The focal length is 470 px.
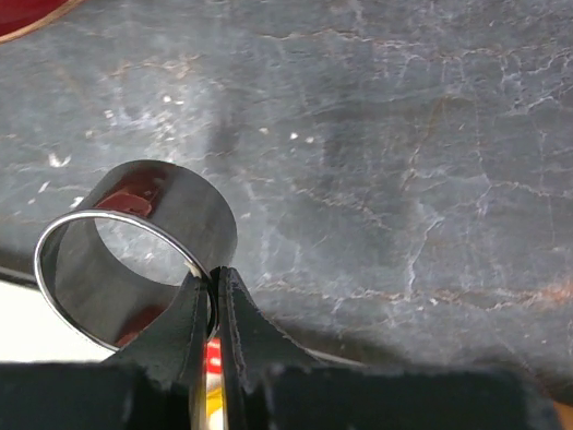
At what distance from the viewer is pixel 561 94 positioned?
197mm

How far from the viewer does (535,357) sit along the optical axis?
23.7 cm

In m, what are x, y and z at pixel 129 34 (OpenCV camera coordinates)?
(-0.071, -0.082, 0.206)

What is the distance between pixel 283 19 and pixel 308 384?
0.621 feet

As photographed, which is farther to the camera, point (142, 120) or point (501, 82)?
point (142, 120)

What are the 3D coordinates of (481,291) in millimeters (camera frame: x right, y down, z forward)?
(88, 35, 229)

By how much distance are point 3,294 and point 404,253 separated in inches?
9.05

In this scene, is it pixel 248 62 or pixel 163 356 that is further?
pixel 248 62

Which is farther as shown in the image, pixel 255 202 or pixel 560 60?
pixel 255 202

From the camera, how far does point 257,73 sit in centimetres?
20.6

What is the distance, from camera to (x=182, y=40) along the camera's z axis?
0.672 ft

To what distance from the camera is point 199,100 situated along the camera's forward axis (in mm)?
213

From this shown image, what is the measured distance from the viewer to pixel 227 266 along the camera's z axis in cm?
14.5

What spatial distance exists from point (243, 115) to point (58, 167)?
104mm

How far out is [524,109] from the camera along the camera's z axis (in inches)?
7.87

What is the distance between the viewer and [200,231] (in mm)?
136

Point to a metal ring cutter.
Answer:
(135, 246)

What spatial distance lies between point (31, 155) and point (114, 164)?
4.8cm
